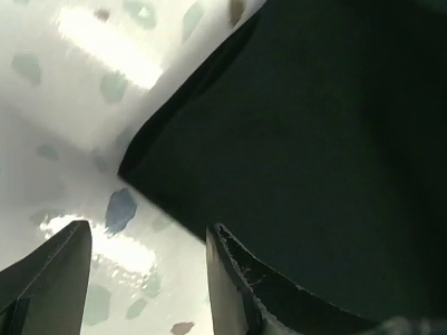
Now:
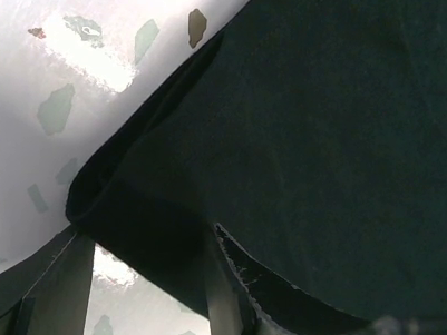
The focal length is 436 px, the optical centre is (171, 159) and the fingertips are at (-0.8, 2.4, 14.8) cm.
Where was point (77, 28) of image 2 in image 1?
[134, 10]
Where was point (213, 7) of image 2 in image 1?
out of view
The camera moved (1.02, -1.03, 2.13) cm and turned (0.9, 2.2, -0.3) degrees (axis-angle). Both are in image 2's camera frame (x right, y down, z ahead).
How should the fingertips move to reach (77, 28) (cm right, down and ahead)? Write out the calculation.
In image 1: (134, 10)
Lens distortion: small
With the camera's turn undone = (134, 10) rotated by (-0.9, -2.2, 0.3) degrees = (118, 17)
Parallax in x = 118 − 77 = 41 px
Pixels from centre = 118 − 171 = -53 px
Depth = (focal length × move right − pixels from centre × move ahead) ÷ parallax = (436 × 1.02 − (-53) × 2.13) ÷ 41 = (444.72 − (-112.89)) ÷ 41 = 557.61 ÷ 41 = 13.6 cm
Right of the camera = (x − centre x) × depth ÷ focal length = (77 − 171) × 13.6 ÷ 436 = -2.9 cm
Down from the camera = (y − centre y) × depth ÷ focal length = (28 − 159) × 13.6 ÷ 436 = -4.1 cm
Offset = (right, down, depth) − fingertips = (-2.9, -4.1, 13.6) − (-0.8, 2.4, 14.8) = (-2.1, -6.5, -1.2) cm
Is that point where the fingertips would close? no
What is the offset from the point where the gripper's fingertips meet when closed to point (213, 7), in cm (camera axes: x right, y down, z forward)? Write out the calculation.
In image 1: out of view, so can't triangulate
Depth by eye ≈ 14.8 cm
Right of the camera = (x − centre x) × depth ÷ focal length = (213 − 171) × 14.8 ÷ 436 = 1.4 cm
Down from the camera = (y − centre y) × depth ÷ focal length = (7 − 159) × 14.8 ÷ 436 = -5.2 cm
Offset = (right, down, depth) − fingertips = (1.4, -5.2, 14.8) − (-0.8, 2.4, 14.8) = (2.2, -7.6, 0.0) cm
Is that point where the fingertips would close? no
